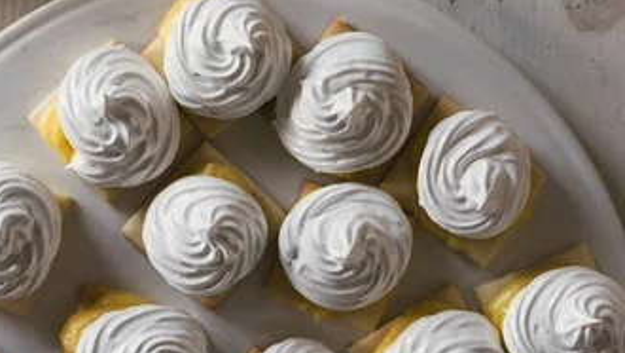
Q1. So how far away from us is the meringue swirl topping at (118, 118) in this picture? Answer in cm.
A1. 83.8 centimetres.

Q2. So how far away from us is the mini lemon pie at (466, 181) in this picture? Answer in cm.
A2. 84.5 centimetres.

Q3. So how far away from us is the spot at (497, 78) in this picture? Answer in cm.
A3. 87.6 centimetres.

